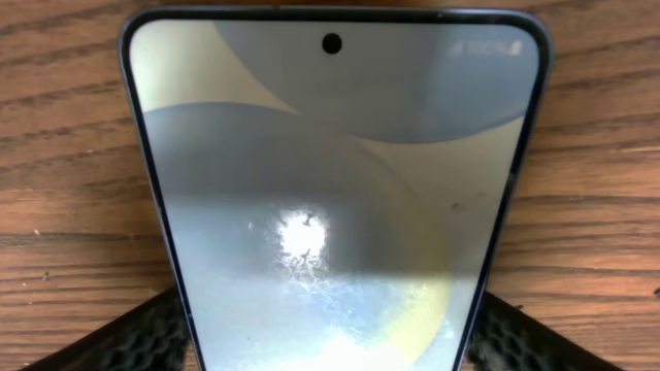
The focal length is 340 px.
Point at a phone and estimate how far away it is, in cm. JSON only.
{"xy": [335, 119], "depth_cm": 6.3}
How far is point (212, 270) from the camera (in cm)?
8.0
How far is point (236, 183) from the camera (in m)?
0.069
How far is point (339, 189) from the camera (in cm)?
6.9
